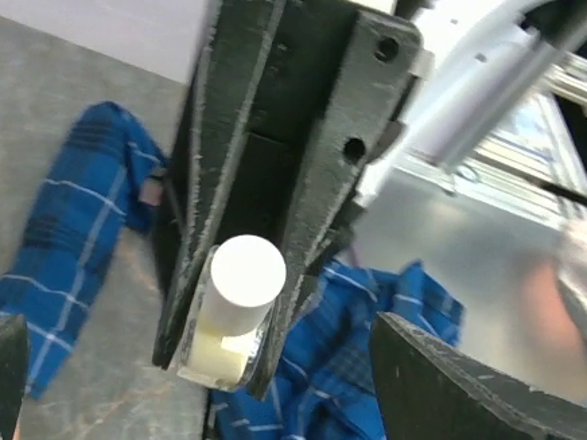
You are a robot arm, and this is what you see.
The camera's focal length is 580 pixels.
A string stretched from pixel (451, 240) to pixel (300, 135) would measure 0.641 m.
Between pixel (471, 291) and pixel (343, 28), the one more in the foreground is pixel (343, 28).
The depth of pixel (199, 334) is 0.145 m.
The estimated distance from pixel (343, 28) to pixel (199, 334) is 0.114 m.
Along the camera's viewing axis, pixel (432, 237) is 0.802 m out.
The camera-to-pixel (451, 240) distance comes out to 0.816 m.
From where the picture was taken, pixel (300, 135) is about 0.212 m away.
